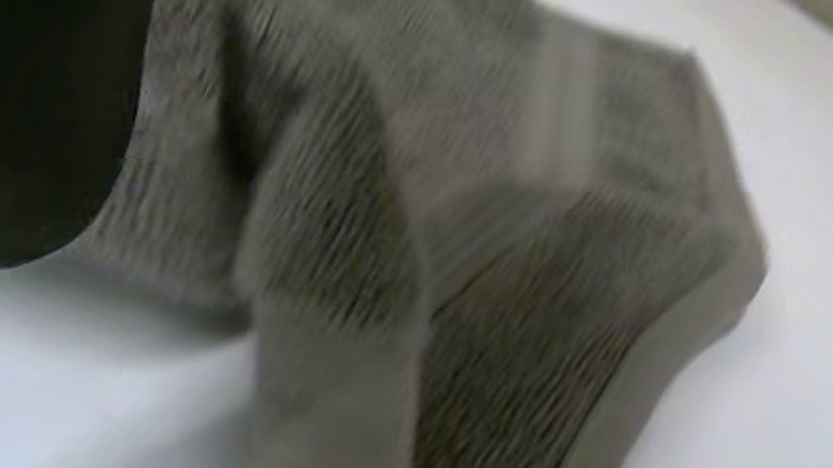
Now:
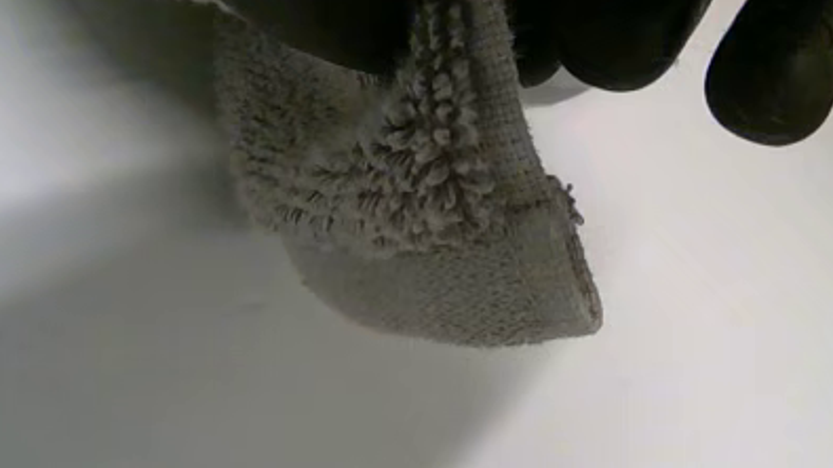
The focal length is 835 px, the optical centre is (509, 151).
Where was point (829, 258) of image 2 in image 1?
out of view
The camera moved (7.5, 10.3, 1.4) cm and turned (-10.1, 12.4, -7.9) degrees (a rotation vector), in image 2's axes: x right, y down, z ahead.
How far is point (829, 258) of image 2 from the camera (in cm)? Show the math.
Same point in image 1: out of view, so can't triangulate
Depth ≈ 40.3 cm
